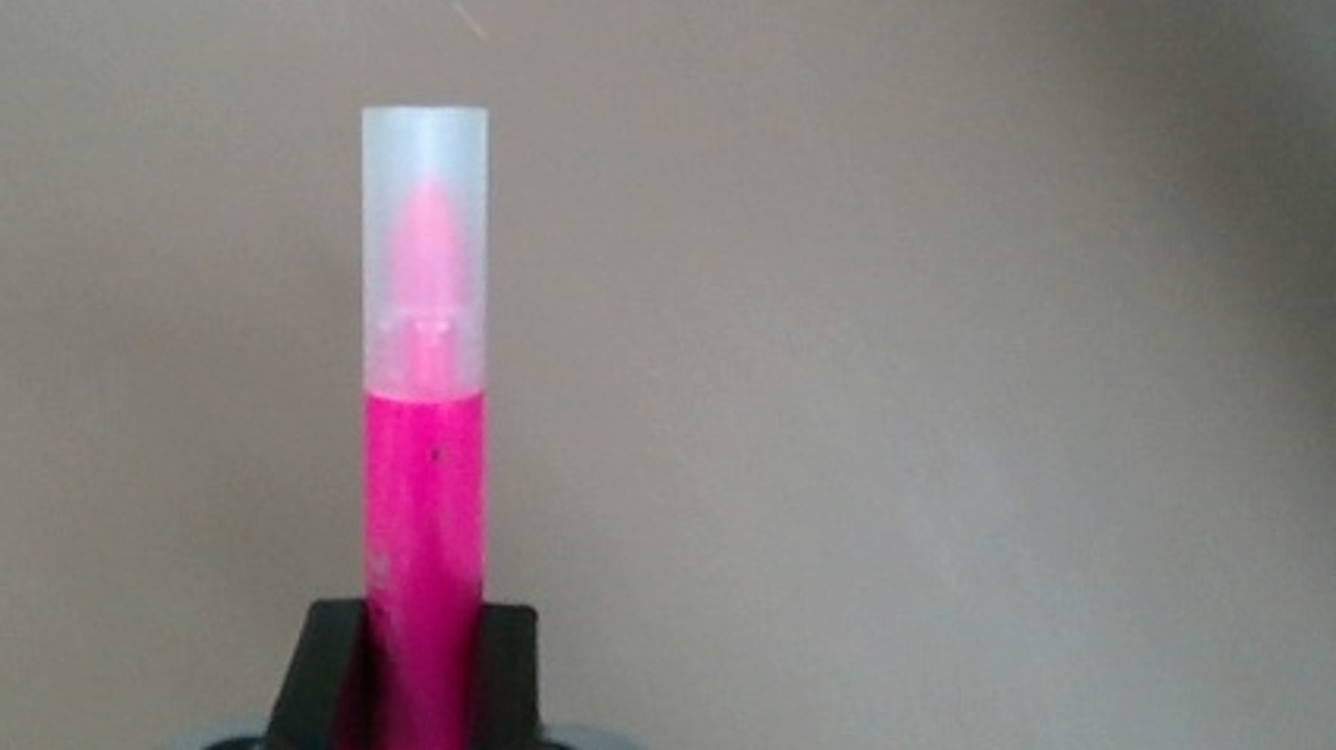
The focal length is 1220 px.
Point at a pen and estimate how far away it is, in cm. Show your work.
Location: (420, 420)
Edges: (367, 548), (486, 548)
Size in pixels = 486 - 367 = 119 px
Actual size: about 1.5 cm
Depth = focal length * actual size / size in pixels = 1220 * 1.5 / 119 = 15.4 cm
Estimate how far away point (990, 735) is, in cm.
49.4
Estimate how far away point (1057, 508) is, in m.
0.48
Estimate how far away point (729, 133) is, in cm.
43.7
